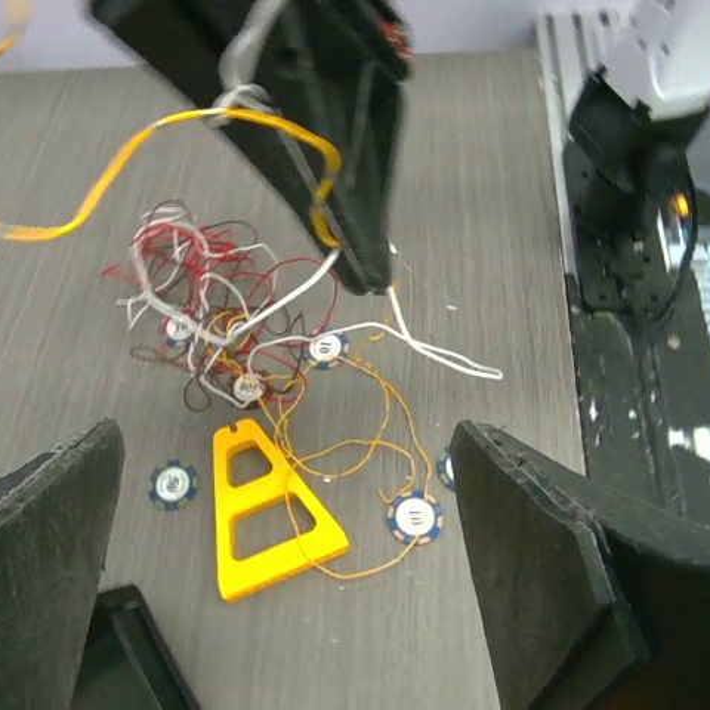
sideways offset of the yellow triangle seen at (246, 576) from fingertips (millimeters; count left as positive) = +40
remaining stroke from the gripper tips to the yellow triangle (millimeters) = 88
